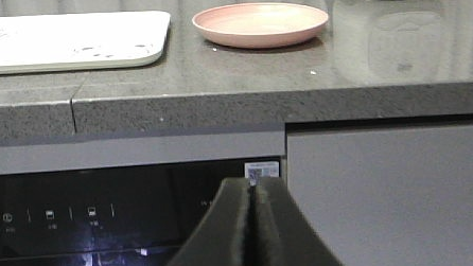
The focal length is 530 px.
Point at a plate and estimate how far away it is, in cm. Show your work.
Location: (245, 24)
Edges: (195, 25), (325, 25)
Size in the image = 325 - 195 = 130 px
Physical size ≈ 19.2 cm
Distance = focal length · physical size / size in the image = 530 · 19.2 / 130 = 78.3 cm
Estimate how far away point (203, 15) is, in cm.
79.6
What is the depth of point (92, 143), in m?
0.58
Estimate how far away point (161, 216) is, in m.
0.62
